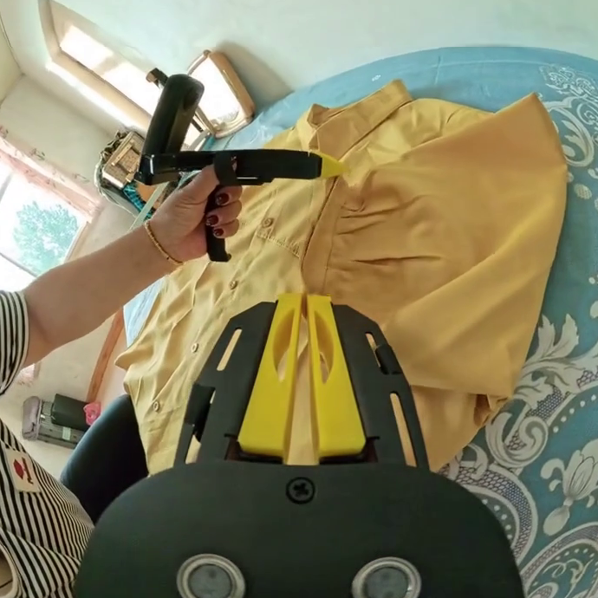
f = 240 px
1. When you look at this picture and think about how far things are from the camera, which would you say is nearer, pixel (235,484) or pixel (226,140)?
Pixel (235,484).
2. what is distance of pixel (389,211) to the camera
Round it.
0.26 metres.
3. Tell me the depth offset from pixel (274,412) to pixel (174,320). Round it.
0.44 metres.
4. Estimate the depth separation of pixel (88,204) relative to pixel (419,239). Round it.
2.40 metres.
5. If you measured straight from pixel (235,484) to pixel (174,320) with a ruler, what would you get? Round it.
0.53 metres.
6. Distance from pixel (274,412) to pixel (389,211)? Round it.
0.26 metres.
